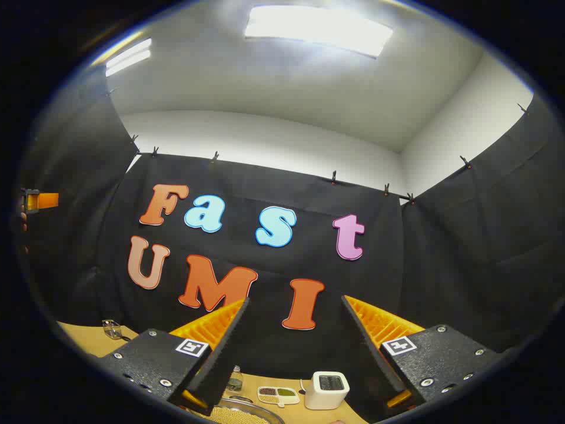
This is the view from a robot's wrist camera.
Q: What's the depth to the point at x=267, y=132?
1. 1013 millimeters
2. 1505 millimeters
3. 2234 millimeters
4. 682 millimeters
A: 3. 2234 millimeters
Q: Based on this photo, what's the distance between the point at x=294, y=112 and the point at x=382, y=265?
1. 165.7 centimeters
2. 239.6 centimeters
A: 2. 239.6 centimeters
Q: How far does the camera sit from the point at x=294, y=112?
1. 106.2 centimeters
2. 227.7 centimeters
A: 2. 227.7 centimeters
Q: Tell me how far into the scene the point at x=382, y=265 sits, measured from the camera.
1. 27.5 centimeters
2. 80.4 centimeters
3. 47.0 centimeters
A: 2. 80.4 centimeters
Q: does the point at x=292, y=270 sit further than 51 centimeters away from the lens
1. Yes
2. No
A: 1. Yes
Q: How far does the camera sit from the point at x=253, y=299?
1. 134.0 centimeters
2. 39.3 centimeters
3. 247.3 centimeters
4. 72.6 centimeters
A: 4. 72.6 centimeters
